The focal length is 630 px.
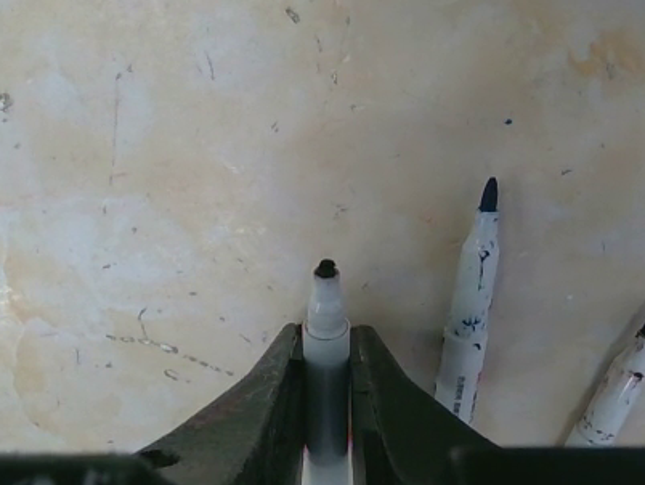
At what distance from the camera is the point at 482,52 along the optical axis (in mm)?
123

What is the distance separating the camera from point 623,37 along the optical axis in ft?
0.390

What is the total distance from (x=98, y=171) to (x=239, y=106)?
3.5 centimetres

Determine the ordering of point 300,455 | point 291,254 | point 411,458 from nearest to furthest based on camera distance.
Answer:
point 411,458
point 300,455
point 291,254

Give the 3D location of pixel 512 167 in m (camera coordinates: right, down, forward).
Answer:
(0.040, -0.016, 0.131)

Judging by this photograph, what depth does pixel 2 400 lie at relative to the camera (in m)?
0.168

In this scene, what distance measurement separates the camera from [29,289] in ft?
0.504

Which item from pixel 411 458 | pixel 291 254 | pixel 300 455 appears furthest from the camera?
pixel 291 254

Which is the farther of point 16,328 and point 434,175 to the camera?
point 16,328

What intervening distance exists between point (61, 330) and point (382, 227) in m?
0.084

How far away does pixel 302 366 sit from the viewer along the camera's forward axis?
0.126 meters

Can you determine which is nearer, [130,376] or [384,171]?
[384,171]

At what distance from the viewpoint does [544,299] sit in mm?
143

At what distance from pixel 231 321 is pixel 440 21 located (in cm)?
8.2

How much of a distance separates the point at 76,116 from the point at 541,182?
0.327 feet

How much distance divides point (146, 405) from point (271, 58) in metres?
0.095

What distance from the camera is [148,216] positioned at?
143 mm

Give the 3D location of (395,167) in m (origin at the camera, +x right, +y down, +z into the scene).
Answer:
(0.016, -0.016, 0.133)

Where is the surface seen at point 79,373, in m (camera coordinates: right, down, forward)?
(-0.062, 0.033, 0.162)

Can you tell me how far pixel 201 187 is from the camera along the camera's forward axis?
0.139 metres

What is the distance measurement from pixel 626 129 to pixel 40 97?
122 mm

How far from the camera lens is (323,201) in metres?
0.138

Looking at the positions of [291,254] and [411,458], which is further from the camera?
[291,254]
